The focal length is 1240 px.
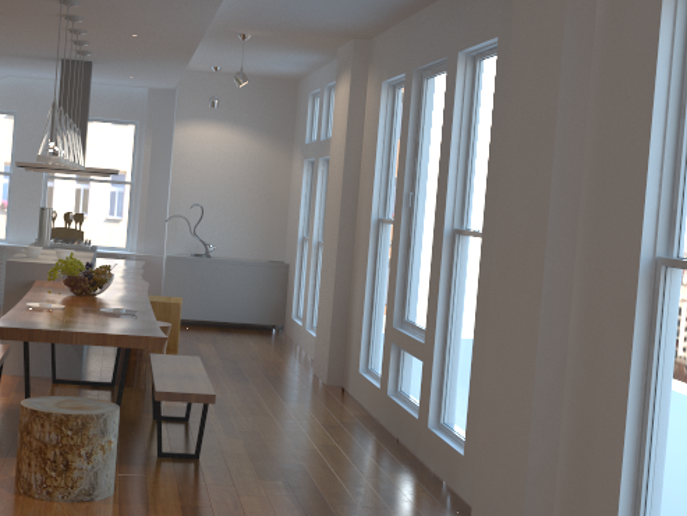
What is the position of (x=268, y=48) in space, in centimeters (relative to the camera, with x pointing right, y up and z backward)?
(-65, 181, -1058)

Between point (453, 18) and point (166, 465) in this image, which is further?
point (453, 18)

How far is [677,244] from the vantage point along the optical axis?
4.39 metres

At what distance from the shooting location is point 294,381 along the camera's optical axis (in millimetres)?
9764

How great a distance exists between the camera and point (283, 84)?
13414 millimetres

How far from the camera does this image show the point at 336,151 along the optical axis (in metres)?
9.99

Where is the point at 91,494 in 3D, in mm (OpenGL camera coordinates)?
(-1147, -1074, -5576)

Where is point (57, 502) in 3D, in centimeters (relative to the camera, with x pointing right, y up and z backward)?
(-128, -110, -550)

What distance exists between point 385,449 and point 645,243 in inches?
130

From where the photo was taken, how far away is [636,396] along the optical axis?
14.6 feet

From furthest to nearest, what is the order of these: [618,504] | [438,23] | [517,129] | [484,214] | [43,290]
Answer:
[43,290] > [438,23] > [484,214] > [517,129] > [618,504]

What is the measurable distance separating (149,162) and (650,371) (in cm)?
989

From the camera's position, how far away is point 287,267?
13.1 meters

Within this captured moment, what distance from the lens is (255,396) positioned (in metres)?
8.87

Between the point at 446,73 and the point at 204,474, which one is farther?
the point at 446,73

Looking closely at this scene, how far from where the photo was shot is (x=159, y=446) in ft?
21.7

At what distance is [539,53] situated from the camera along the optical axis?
17.1 feet

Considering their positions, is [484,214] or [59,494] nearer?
[59,494]

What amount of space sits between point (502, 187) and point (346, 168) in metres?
4.10

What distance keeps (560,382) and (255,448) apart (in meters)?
2.53

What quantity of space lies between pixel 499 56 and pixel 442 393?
1974mm

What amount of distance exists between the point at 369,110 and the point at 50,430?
4.58 metres

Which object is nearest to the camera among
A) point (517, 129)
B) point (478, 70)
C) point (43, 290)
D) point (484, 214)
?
point (517, 129)
